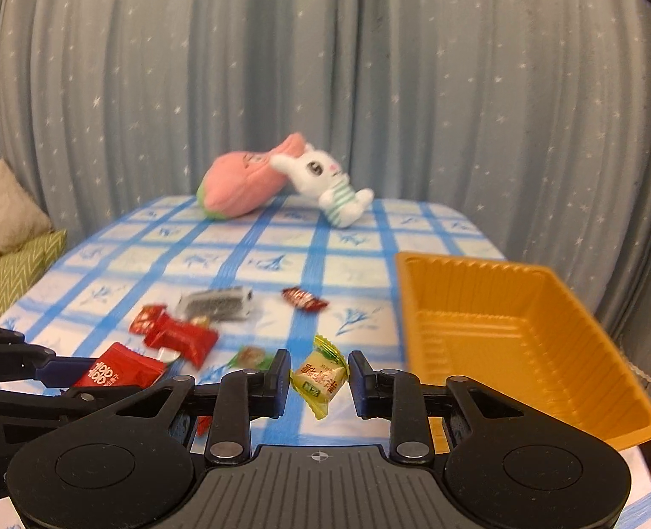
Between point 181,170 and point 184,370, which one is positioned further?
point 181,170

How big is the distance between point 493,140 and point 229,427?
34.87 inches

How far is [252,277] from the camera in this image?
41.1 centimetres

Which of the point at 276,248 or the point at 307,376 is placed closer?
the point at 307,376

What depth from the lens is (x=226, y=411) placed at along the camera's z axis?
0.069 metres

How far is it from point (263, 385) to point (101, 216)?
1.063m

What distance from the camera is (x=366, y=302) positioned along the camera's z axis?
374 millimetres

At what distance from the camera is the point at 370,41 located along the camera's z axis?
64.0 cm

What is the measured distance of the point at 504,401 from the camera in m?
0.070

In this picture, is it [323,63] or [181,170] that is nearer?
[323,63]

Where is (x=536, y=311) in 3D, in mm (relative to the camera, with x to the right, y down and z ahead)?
(259, 53, 326)

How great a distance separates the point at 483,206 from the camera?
806mm

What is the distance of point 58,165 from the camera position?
2.583 ft

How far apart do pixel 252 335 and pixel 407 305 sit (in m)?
0.158

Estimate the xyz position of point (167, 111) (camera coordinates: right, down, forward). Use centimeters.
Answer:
(-42.3, -42.1, 71.9)

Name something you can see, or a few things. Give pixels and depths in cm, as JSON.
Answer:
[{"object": "orange tray", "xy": [511, 327], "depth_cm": 33.0}, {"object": "yellow candy", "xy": [318, 375], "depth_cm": 12.5}, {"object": "tablecloth", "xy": [354, 280], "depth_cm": 41.4}]

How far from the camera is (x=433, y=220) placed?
651 mm

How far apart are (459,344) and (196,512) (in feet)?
1.039
